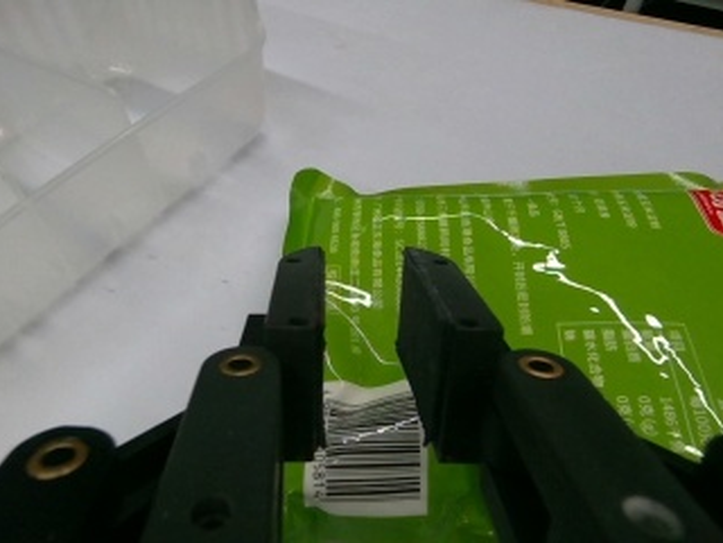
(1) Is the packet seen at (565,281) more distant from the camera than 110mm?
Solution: Yes.
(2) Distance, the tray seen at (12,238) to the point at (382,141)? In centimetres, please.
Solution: 17.7cm.
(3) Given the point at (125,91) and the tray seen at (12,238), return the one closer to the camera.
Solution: The tray seen at (12,238).
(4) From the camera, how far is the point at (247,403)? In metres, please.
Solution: 0.062m.
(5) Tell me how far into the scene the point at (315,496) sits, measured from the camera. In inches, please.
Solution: 5.0in.
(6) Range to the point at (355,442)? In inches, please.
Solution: 5.2in.
